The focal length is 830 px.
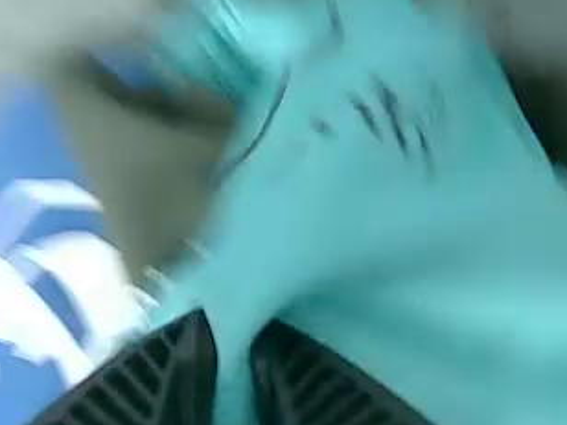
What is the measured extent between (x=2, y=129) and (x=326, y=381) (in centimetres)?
18.6

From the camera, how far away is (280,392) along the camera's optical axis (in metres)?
0.12

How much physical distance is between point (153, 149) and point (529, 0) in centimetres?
11.9

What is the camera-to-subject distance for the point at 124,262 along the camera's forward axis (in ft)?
0.74

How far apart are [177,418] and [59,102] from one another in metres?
0.13

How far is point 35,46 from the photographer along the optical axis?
31.2cm

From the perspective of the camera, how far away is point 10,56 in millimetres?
317

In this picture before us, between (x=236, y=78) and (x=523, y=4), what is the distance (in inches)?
3.51

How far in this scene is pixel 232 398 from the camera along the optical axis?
0.422 feet

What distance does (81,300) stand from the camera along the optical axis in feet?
0.80

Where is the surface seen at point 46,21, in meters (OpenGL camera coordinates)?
(-0.088, 0.072, -0.309)

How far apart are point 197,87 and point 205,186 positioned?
3.1cm

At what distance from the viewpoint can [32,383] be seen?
0.24 metres

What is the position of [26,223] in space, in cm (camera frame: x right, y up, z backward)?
(-7.8, -0.3, -25.3)

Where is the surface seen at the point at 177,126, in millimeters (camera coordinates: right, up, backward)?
(-27, 22, -215)

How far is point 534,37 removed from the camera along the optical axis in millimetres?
245

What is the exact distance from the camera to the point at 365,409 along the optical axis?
10.9 cm
